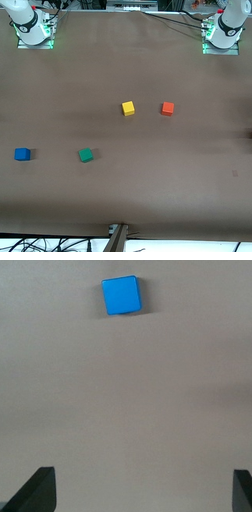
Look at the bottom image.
side offset from the jaws to the blue block seen at [122, 294]: left by 50 mm
end effector to the blue block seen at [122, 294] axial: 282 mm
Cam view up-or-down from the gripper axis for the blue block seen at [122, 294]: up
